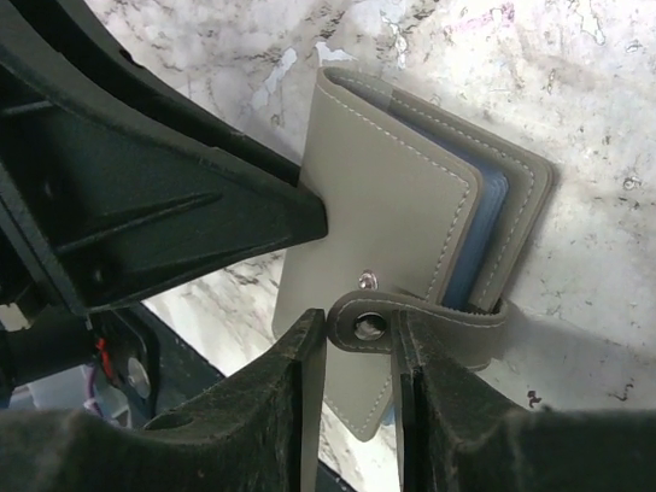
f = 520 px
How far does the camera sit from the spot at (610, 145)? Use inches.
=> 4.6
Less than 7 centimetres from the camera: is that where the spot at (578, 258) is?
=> no
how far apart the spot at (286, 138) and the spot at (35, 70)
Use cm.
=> 9.1
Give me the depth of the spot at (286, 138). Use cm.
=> 20.8
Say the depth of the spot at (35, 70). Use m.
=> 0.137
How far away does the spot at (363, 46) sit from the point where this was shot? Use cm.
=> 16.9
